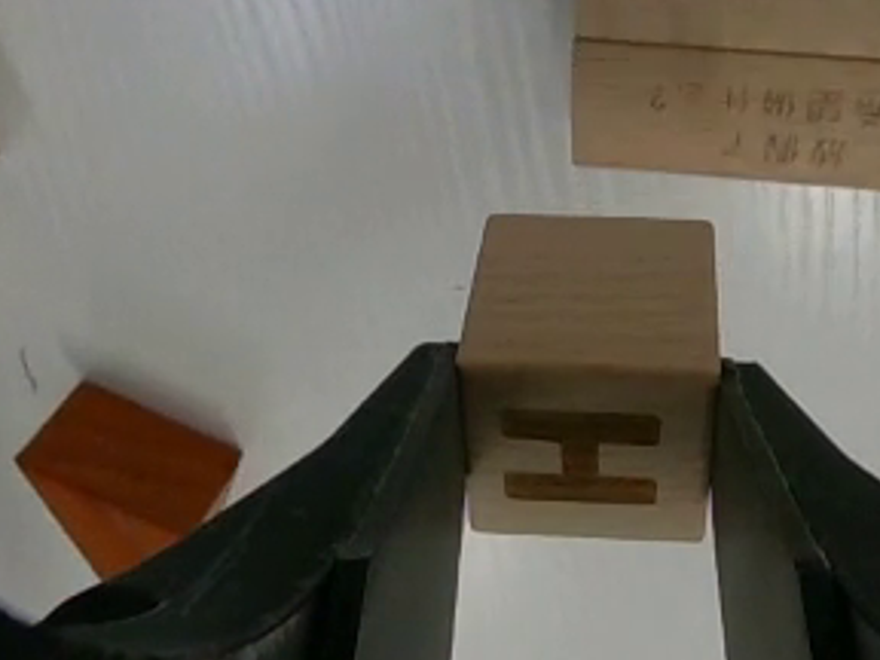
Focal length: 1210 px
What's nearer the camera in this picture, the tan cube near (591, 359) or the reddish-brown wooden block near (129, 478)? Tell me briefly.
Going with the tan cube.
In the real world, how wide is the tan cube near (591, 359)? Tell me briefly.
I'd say 2.9 cm.
